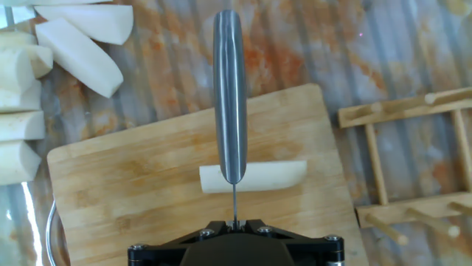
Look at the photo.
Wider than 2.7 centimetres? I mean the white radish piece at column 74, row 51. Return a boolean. True
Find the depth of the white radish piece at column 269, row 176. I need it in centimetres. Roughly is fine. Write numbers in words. Thirty-five centimetres
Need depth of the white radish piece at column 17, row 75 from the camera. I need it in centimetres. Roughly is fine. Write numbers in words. Thirty-seven centimetres
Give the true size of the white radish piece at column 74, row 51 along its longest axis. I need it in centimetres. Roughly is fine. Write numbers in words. Twelve centimetres
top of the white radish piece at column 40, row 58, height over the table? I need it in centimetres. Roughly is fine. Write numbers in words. Five centimetres
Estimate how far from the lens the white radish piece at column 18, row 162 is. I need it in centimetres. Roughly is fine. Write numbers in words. Thirty-nine centimetres
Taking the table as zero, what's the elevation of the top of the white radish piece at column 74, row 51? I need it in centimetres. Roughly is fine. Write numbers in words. Three centimetres
